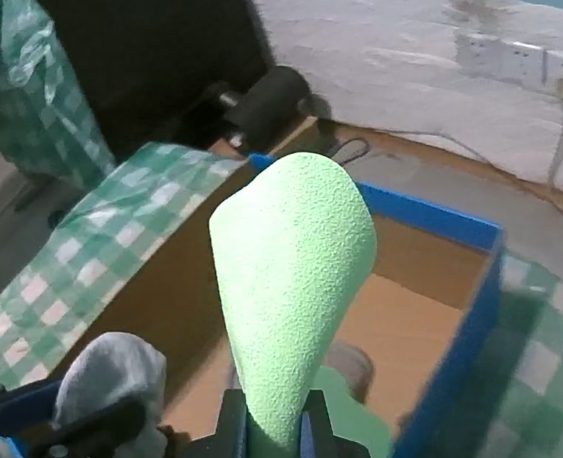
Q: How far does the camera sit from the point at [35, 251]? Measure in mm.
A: 1218 millimetres
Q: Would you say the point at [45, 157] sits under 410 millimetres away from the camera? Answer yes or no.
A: no
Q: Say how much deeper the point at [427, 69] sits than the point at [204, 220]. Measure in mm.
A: 476 millimetres
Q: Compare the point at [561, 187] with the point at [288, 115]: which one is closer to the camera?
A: the point at [561, 187]
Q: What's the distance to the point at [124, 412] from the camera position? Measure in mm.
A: 165 millimetres
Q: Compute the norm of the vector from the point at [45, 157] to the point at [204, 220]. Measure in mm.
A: 477 millimetres
